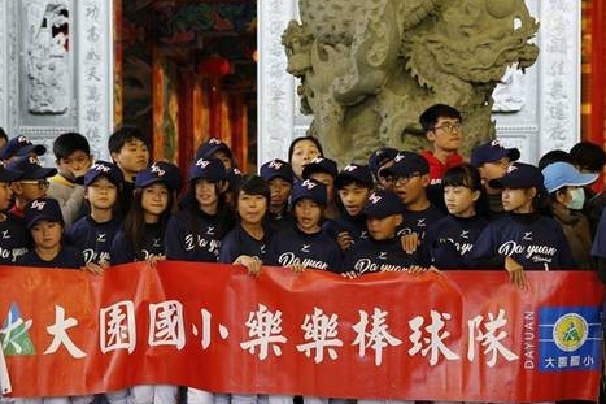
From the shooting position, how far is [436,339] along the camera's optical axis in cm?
693

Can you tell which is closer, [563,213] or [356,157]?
[563,213]

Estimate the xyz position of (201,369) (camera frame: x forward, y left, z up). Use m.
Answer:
(7.10, 0.58, -0.96)

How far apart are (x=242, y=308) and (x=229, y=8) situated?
16794mm

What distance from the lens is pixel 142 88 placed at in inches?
861

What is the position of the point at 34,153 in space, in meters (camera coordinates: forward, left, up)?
(8.34, 1.80, 0.32)

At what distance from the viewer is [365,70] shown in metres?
8.83

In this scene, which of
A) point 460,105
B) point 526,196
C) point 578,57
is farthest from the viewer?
point 578,57

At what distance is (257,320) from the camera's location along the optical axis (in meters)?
7.07

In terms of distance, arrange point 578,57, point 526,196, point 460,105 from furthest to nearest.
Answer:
point 578,57 → point 460,105 → point 526,196

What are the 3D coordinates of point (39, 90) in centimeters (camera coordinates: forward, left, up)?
(1741, 368, 156)

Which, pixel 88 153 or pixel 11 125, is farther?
pixel 11 125

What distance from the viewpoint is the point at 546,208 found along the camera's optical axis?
23.2 ft

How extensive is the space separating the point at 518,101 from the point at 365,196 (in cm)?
942

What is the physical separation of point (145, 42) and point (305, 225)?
1575cm

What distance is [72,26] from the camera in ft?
57.0

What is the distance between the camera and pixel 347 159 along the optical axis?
901 cm

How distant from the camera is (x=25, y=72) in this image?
17449mm

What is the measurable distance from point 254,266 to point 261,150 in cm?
993

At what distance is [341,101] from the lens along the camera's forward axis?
8.97m

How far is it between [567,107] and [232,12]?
344 inches

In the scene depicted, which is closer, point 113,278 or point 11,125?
point 113,278

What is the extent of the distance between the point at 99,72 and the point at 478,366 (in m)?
11.4
